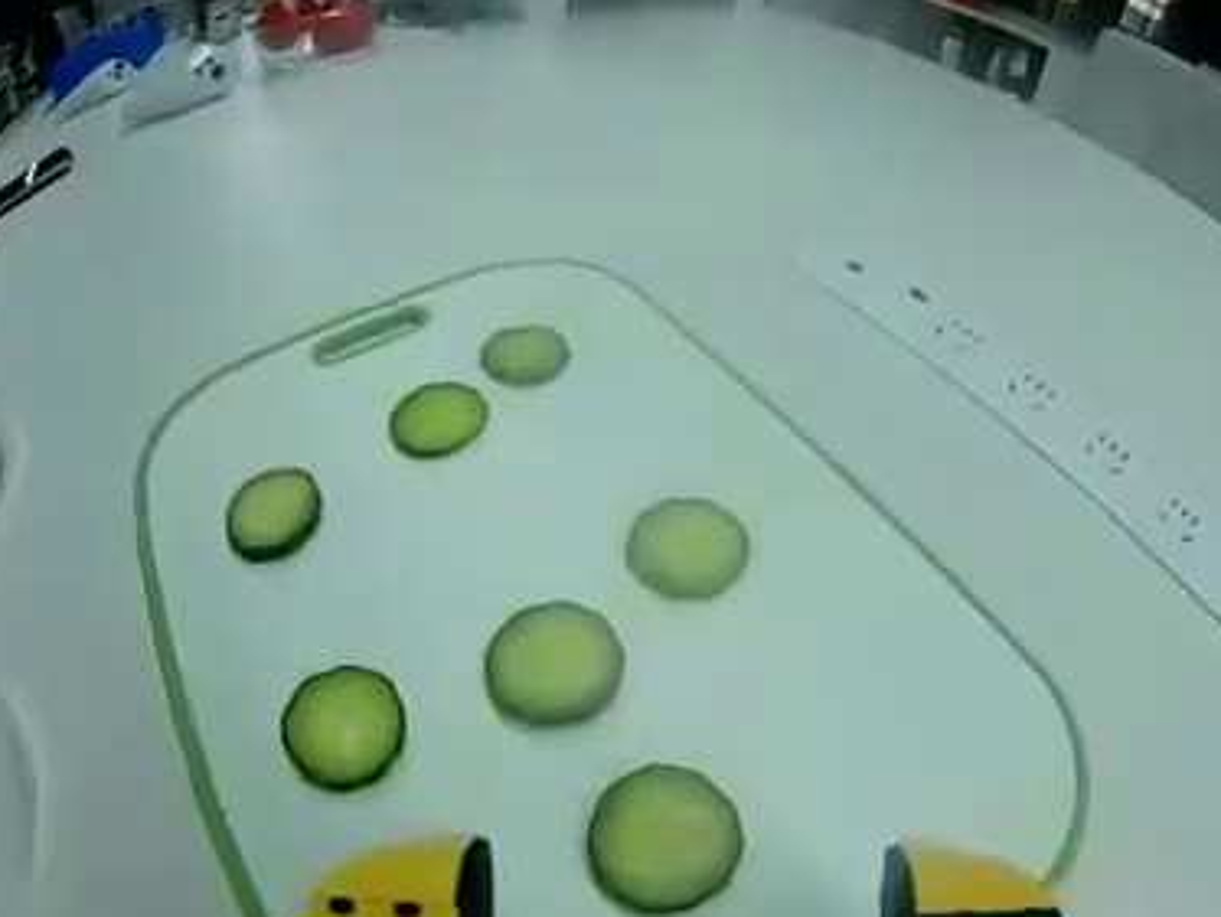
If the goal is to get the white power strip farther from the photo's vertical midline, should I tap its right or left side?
left
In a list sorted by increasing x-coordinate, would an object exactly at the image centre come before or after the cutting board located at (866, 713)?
before
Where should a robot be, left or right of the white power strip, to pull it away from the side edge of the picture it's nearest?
left
